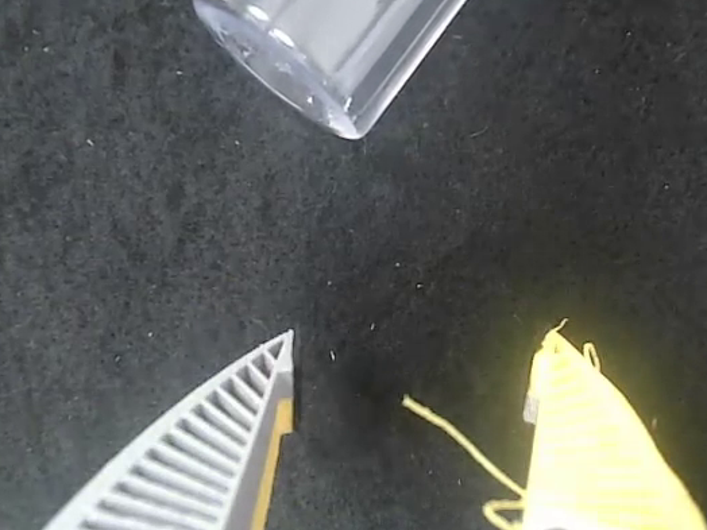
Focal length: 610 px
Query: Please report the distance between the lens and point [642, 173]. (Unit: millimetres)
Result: Looks like 143 millimetres.
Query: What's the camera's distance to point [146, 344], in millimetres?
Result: 142 millimetres.
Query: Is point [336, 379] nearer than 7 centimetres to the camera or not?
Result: no
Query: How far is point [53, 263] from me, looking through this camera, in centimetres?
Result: I'd say 14.3 centimetres.
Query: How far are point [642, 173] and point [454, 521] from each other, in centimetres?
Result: It comes to 9.2 centimetres.
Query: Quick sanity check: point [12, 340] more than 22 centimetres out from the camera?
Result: no
